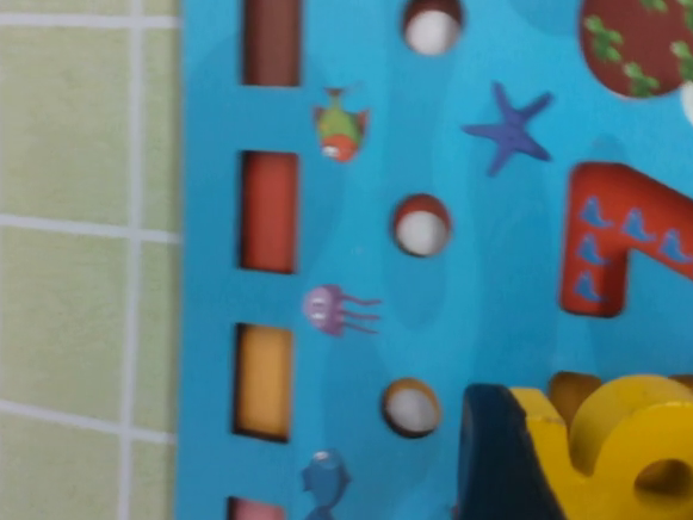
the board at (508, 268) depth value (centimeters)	13.3
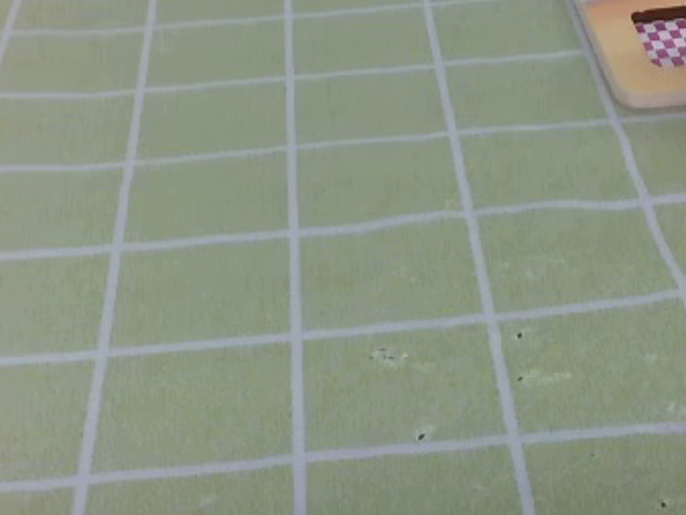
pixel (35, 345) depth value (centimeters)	30.5
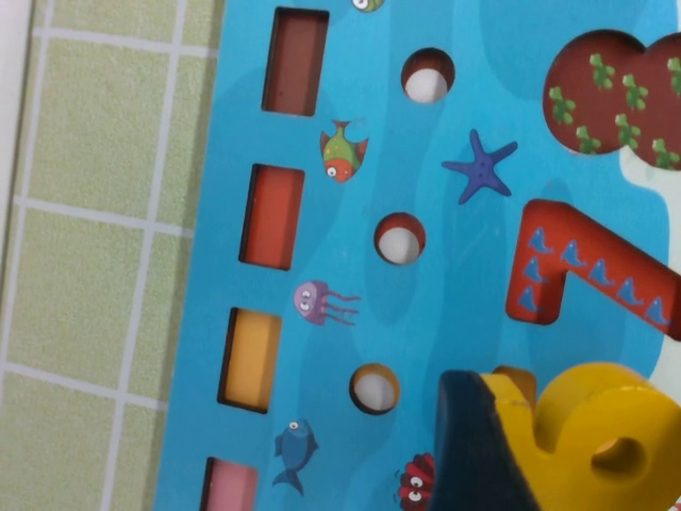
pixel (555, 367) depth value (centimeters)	14.1
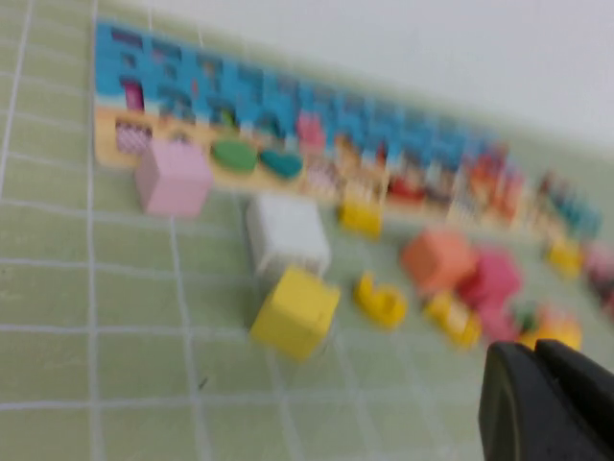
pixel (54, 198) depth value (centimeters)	34.2
